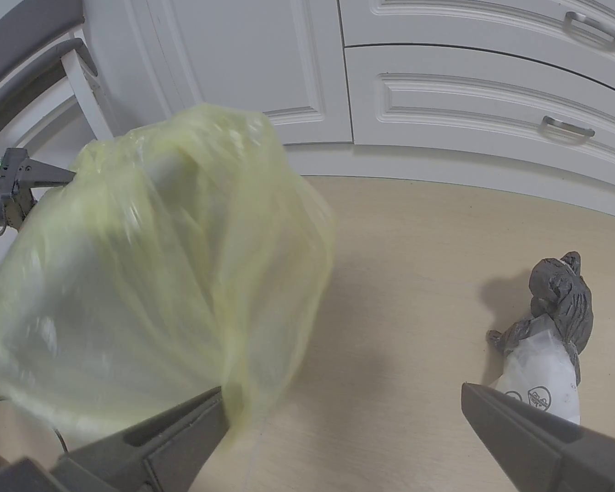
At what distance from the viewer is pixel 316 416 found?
21.5 cm

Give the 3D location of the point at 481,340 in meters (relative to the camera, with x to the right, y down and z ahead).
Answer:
(0.204, 0.109, 0.220)

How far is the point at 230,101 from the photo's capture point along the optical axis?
479mm

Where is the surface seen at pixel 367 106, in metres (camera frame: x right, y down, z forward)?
(0.101, -0.255, 0.392)

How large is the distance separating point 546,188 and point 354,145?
41.8cm

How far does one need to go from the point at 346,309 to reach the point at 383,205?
9.08 inches

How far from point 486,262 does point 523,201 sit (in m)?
0.215

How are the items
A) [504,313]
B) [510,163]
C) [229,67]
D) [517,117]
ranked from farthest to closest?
[229,67], [510,163], [517,117], [504,313]

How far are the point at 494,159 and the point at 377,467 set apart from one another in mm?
520

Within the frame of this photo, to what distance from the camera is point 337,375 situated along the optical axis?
0.242 m

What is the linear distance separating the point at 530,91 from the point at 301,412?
565mm

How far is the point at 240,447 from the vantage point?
206mm

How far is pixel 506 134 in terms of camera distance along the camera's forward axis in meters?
0.312

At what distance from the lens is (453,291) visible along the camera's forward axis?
276mm

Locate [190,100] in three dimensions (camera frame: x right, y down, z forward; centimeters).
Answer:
(-28.3, -34.4, 50.0)

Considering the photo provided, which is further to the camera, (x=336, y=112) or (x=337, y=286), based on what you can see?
(x=336, y=112)

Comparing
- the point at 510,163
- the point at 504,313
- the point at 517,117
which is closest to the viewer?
the point at 504,313

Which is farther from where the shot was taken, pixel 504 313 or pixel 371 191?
pixel 371 191

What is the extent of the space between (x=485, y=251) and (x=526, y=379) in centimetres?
22.2

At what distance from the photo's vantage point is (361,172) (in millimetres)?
509

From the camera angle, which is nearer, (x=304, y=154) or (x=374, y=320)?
(x=374, y=320)

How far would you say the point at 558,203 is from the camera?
33.4cm

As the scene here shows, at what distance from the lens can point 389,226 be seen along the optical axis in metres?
0.391
